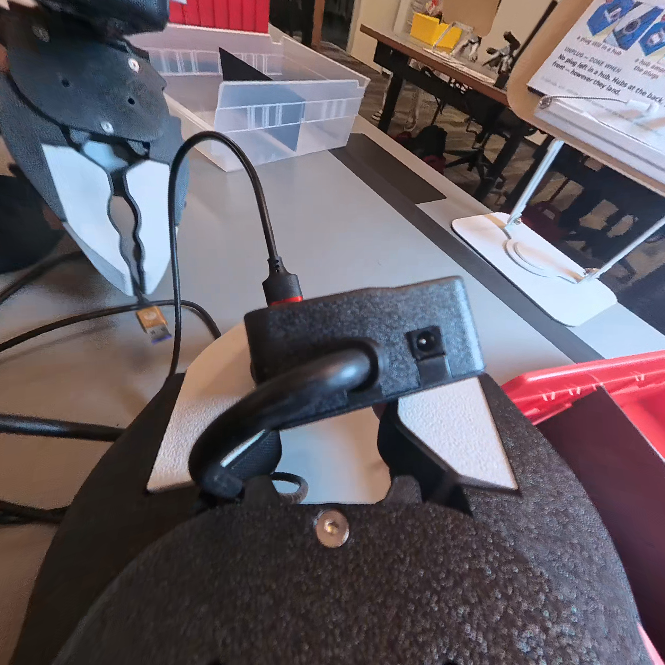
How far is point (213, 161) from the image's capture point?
38.4 cm

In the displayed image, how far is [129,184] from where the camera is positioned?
7.24 inches

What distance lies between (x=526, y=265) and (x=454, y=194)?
7.91 inches

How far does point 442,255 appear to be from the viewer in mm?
383

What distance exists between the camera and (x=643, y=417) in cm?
28.4

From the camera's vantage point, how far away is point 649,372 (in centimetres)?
20.0

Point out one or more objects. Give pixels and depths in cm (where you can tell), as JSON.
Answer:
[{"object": "orange plug", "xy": [153, 318], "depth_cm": 20.9}, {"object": "red bin", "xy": [594, 388], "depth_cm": 18.2}, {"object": "black USB hub", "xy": [360, 334], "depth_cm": 5.2}, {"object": "clear plastic bin", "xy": [288, 108]}, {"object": "red ring", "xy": [287, 300]}]

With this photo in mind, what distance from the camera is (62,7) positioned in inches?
5.00

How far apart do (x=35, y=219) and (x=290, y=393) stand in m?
0.341

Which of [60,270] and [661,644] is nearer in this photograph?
[661,644]

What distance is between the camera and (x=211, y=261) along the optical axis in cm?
28.5

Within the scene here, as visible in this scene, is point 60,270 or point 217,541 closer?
point 217,541

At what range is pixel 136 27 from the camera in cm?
12.0

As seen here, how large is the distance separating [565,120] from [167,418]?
44.6cm

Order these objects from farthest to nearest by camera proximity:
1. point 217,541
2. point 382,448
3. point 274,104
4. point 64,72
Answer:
1. point 274,104
2. point 64,72
3. point 382,448
4. point 217,541

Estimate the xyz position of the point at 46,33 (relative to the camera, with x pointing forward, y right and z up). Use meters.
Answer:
(0.147, -0.151, 0.158)

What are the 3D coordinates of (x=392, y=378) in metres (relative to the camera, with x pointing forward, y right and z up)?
(0.052, 0.011, -0.008)

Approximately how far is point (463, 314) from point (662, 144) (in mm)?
383
